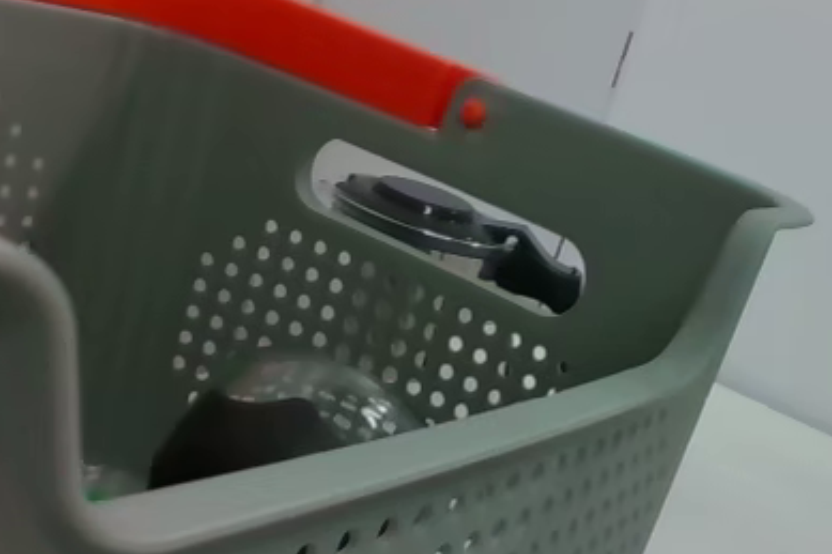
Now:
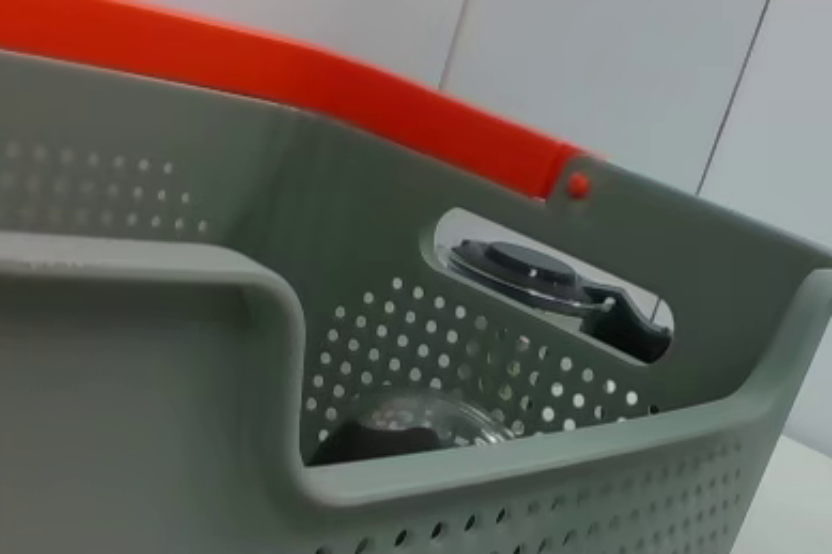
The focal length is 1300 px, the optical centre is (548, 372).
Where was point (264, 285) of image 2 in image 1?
[5, 267]
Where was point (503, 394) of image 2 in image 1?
[396, 350]
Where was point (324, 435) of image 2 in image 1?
[191, 401]
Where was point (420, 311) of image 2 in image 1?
[299, 257]
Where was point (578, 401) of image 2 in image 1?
[480, 356]
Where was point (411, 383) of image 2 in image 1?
[291, 340]
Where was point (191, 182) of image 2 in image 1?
[21, 113]
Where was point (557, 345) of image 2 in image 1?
[454, 294]
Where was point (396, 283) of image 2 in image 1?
[270, 226]
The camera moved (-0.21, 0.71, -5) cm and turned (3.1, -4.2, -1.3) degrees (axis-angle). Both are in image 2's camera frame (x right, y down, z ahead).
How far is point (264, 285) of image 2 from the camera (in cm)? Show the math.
Same point in image 1: (5, 267)
Lens distortion: small
With the camera's turn undone = (5, 267) rotated by (-3.1, 4.2, 1.3) degrees = (117, 329)
Parallax in x = 117 - 264 = -147 px
Pixels from centre = 117 - 548 = -431 px
Depth = (focal length * move right - pixels from centre * move ahead) / parallax = (1300 * (-0.21) - (-431) * (-5)) / (-147) = (-273 - 2155) / (-147) = -2428 / (-147) = 16.5 cm
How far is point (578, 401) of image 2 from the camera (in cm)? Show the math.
Same point in image 1: (480, 356)
Lens distortion: small
With the camera's turn undone = (480, 356) rotated by (-3.1, 4.2, 1.3) degrees = (575, 426)
Parallax in y = 426 - 401 = 25 px
Pixels from centre = 426 - 372 = 54 px
Depth = (focal length * move down - pixels from centre * move ahead) / parallax = (1300 * 0.71 - 54 * (-5)) / 25 = (923 - (-270)) / 25 = 1193 / 25 = 47.7 cm
